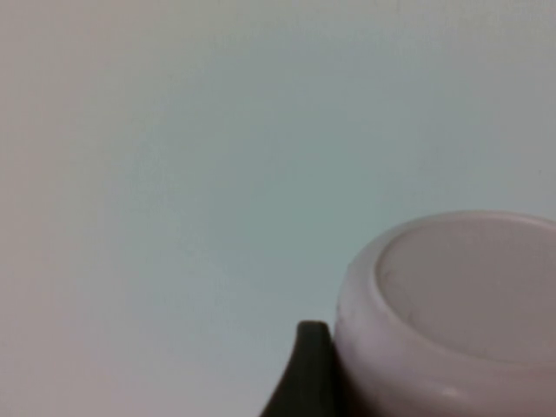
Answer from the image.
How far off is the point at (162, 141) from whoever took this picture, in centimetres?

34.8 cm

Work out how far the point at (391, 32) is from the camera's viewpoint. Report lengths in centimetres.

32.6 cm

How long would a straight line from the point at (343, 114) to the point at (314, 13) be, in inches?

2.5 in

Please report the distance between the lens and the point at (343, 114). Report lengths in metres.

0.341 m

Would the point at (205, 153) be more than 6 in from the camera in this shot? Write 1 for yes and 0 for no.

1

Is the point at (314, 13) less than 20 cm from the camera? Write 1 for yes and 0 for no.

0

